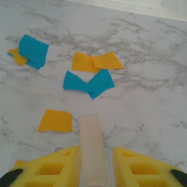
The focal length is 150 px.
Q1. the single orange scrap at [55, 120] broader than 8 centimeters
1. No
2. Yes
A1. 1. No

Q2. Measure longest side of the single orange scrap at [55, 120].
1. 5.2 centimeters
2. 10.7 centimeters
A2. 1. 5.2 centimeters

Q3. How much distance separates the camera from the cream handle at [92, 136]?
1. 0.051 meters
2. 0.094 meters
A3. 2. 0.094 meters

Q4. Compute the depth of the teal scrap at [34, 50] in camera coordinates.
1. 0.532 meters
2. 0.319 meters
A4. 2. 0.319 meters

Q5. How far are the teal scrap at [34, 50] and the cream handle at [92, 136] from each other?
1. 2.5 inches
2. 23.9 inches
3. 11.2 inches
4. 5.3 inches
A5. 3. 11.2 inches

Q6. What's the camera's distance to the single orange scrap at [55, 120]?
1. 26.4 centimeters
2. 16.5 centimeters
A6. 1. 26.4 centimeters

